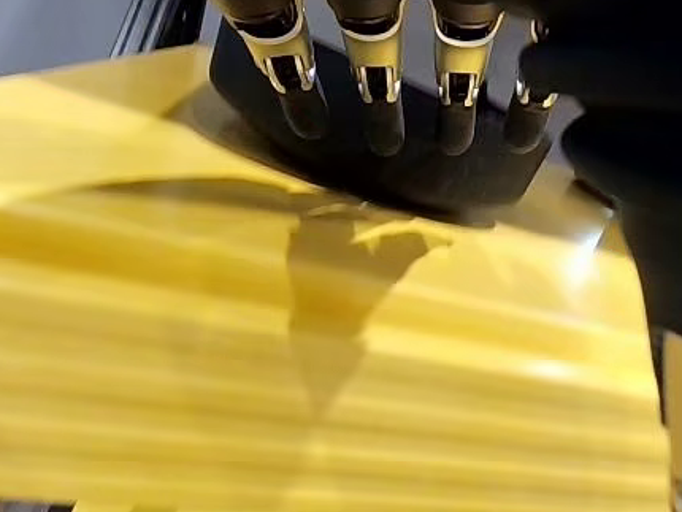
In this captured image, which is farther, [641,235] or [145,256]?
[145,256]

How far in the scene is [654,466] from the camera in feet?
0.402

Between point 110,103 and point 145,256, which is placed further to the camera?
point 110,103

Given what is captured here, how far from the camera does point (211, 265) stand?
98mm

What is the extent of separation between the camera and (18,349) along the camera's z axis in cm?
9.0

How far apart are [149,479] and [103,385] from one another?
0.023m

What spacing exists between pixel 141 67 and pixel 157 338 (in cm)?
22.8

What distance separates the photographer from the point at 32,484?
3.94 inches

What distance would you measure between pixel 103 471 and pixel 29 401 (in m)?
0.020

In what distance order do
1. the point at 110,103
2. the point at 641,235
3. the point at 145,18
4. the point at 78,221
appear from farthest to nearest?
the point at 145,18, the point at 110,103, the point at 78,221, the point at 641,235

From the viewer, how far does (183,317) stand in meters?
0.092

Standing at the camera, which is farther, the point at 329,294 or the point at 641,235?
the point at 329,294

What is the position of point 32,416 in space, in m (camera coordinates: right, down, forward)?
(-0.053, 0.028, 0.095)

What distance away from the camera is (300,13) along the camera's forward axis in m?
0.119

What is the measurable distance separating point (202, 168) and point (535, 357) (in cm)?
10.2

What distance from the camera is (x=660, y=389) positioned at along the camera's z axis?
66mm

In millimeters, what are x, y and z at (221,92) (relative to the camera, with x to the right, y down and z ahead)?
(-42, -59, 187)

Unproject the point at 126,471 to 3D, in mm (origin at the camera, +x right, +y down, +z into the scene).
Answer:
(-41, 42, 102)

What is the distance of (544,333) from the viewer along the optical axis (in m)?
0.111

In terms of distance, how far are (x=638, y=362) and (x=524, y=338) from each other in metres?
0.033

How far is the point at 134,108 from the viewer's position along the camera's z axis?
0.184m

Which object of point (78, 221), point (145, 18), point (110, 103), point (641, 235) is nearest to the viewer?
point (641, 235)
